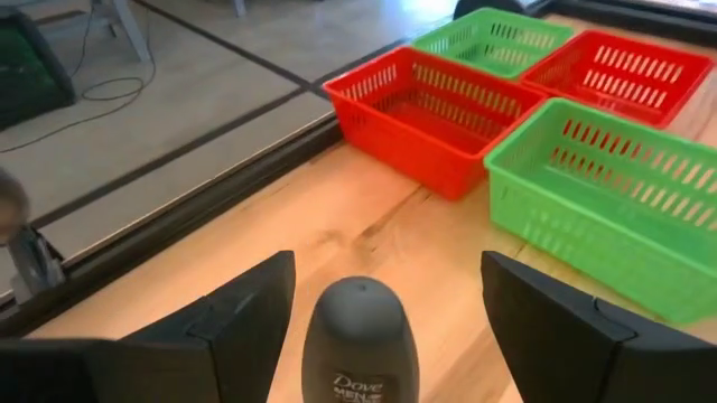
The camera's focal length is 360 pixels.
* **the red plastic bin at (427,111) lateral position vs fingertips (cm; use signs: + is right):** 6
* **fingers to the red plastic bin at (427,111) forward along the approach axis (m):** 0.28
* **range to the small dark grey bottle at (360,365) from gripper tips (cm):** 3
